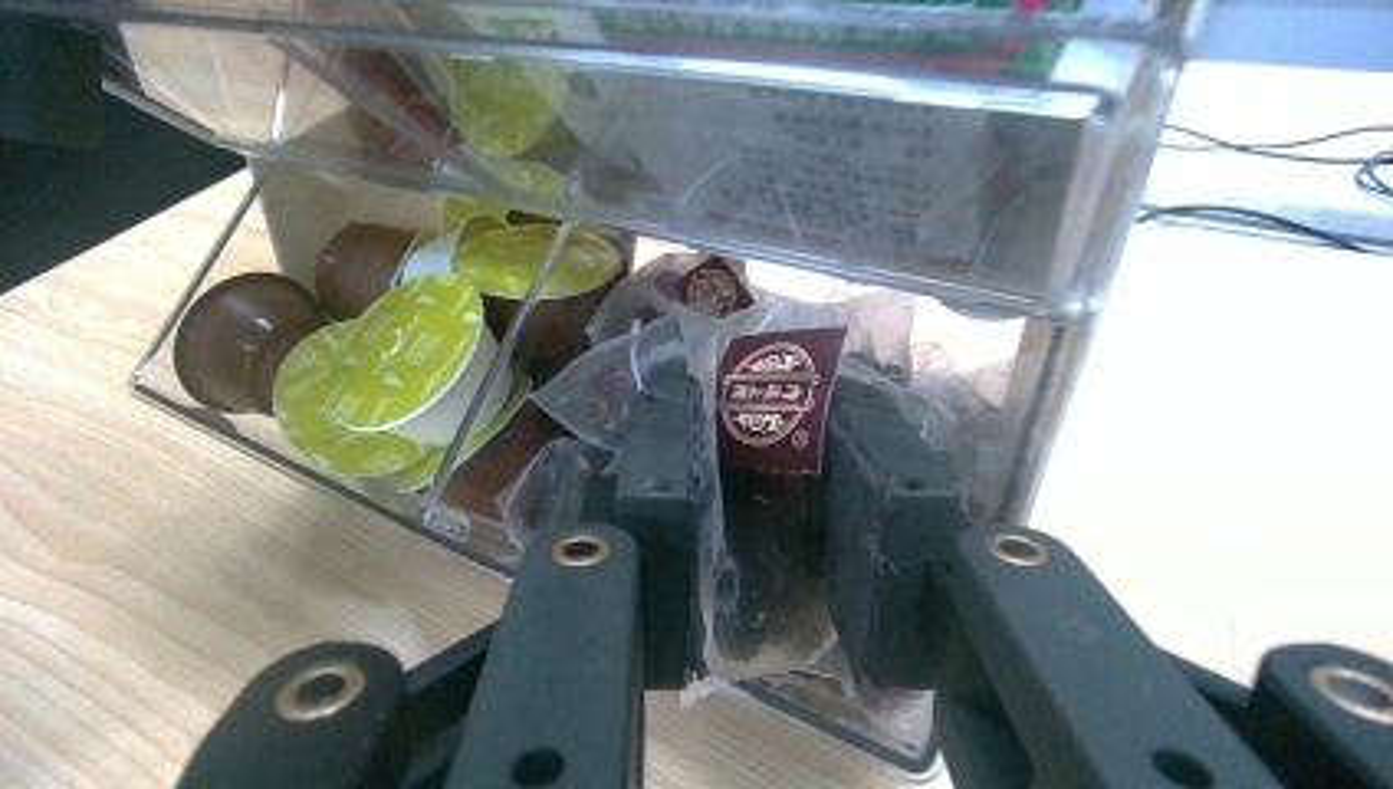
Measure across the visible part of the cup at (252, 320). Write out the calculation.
True size ≈ 4.8 cm
Edges: (205, 402), (278, 277)
Size in the image = √((278 − 205)² + (402 − 277)²) = 145 px
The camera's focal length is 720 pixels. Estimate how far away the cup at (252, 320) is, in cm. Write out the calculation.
Depth = focal length × true size / size in the image = 720 × 4.8 / 145 = 23.8 cm
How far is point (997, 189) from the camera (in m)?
0.115
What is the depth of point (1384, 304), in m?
0.313
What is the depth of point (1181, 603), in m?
0.222
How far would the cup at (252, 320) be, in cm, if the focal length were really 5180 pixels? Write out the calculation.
Depth = focal length × true size / size in the image = 5180 × 4.8 / 145 = 171.5 cm
